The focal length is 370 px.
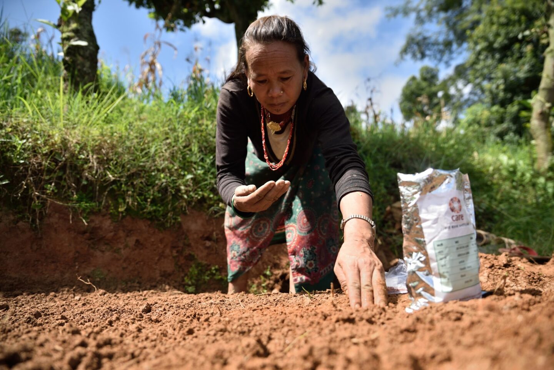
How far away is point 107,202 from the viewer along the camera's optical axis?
2730mm

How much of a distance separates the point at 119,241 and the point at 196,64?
232cm

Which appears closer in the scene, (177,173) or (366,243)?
(366,243)

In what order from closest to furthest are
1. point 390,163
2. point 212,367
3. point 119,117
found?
1. point 212,367
2. point 119,117
3. point 390,163

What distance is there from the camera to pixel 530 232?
379 cm

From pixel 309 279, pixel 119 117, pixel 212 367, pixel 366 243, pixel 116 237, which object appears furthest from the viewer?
pixel 119 117

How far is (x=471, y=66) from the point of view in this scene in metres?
12.0

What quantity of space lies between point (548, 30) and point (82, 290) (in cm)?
655

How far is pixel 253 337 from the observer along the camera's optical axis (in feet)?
3.53

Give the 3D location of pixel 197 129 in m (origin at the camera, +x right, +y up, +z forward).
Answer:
(-0.69, 0.48, 3.21)

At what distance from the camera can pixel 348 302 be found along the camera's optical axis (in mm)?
1358

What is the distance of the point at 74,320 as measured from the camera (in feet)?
4.94

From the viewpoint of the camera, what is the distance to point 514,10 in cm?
905

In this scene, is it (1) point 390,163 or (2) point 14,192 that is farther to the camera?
(1) point 390,163

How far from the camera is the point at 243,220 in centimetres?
230

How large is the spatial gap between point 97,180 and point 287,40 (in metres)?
1.79

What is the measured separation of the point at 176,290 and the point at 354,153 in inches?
62.8

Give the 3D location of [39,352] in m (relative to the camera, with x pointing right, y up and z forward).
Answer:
(-0.64, -0.45, 0.99)

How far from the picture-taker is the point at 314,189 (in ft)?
7.34

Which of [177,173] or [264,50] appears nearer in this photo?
[264,50]

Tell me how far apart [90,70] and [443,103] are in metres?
5.05

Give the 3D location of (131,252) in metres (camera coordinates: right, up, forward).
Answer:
(-1.09, -0.51, 2.75)

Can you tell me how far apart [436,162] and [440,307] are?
3.45m
